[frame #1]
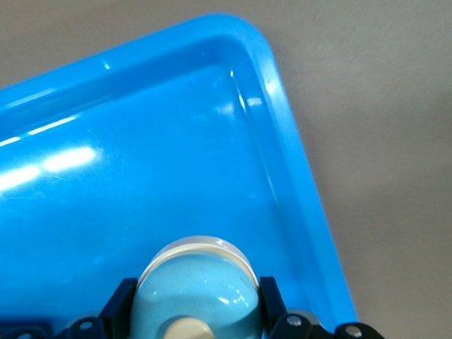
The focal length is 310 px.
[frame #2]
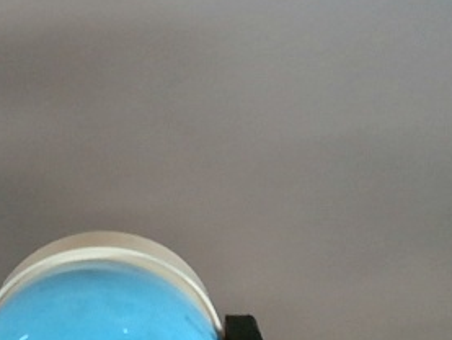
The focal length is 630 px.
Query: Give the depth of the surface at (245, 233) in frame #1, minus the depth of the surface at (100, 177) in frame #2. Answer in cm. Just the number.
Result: -5
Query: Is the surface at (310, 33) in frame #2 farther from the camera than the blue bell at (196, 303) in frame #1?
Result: yes
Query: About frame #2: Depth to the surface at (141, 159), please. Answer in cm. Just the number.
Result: 28
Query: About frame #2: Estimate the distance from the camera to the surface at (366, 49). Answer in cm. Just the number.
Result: 28
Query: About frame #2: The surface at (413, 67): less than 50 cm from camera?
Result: yes
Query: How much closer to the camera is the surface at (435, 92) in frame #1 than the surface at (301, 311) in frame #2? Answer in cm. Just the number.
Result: 7
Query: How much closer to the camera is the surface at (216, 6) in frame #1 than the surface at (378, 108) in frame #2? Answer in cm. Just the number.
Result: 6
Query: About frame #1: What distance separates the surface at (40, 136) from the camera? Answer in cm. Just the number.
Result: 22
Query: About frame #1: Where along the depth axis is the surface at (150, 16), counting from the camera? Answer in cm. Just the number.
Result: 22
